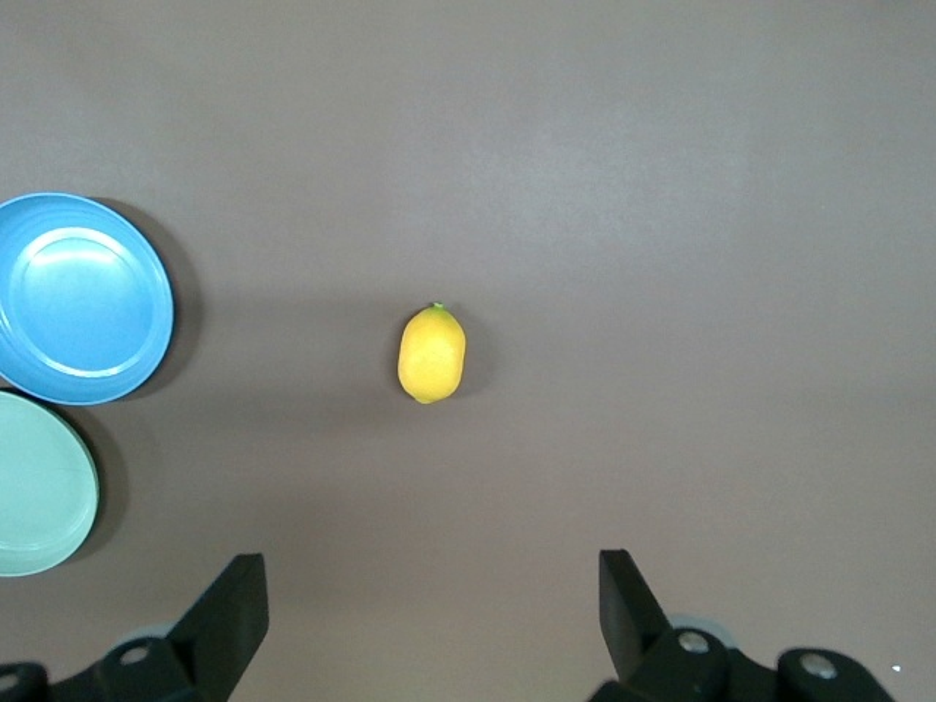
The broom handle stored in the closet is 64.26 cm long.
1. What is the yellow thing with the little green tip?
A lemon
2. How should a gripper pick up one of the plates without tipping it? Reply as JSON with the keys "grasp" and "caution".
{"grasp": "pinch the raised rim with one finger on each side of it", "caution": "lift slowly and keep it level"}
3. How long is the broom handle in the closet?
The broom handle in the closet is 64.26 cm long.
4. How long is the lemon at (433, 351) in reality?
0.088 meters
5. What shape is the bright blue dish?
Round
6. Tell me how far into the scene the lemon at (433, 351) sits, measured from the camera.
0.490 meters
